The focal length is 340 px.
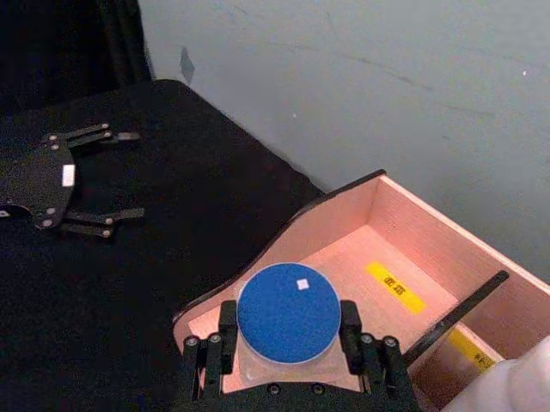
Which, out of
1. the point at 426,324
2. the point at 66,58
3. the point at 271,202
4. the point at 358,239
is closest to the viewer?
the point at 426,324

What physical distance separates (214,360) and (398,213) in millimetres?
190

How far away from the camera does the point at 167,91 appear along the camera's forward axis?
2.265 feet

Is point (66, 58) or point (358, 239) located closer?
point (358, 239)

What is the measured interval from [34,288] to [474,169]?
0.439 m

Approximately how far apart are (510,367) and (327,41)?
1.087 ft

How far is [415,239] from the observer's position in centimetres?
25.8

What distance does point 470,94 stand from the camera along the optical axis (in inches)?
10.37

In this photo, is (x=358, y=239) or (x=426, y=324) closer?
(x=426, y=324)

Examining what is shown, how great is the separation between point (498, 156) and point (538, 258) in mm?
92

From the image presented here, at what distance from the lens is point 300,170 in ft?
1.666

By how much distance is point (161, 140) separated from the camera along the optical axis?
0.559 meters

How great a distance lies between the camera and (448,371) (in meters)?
0.204

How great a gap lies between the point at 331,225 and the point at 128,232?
261mm

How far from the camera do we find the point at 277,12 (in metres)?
0.401

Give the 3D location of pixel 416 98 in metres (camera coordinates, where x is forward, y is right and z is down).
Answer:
(0.303, 0.129, -0.097)

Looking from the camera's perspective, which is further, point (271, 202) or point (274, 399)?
point (271, 202)

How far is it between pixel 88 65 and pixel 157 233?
58.1 centimetres

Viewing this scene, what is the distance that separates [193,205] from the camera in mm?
442

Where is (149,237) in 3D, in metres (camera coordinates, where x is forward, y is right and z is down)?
(0.400, -0.146, 0.037)

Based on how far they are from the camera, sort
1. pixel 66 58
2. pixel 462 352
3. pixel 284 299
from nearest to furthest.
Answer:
pixel 284 299 < pixel 462 352 < pixel 66 58

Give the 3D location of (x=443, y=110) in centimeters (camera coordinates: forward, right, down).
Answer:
(28.7, 14.6, -8.2)

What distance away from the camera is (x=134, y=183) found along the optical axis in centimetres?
47.7
